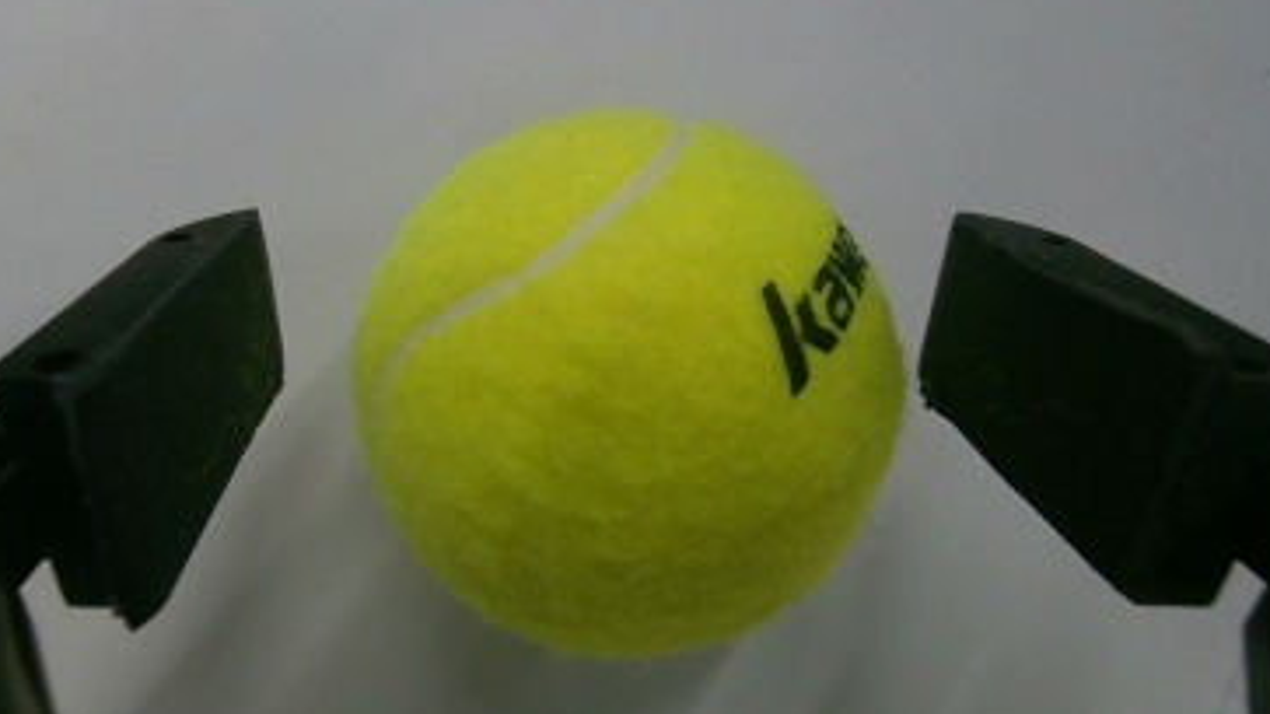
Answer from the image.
Grasp planning: width of the yellow-green tennis ball located at (631, 358)? Reply in plain English.
About 2.3 in, judging by the image.
What's the distance from my viewpoint to the yellow-green tennis ball located at (631, 358)? Reply in plain English.
2.6 in, roughly.
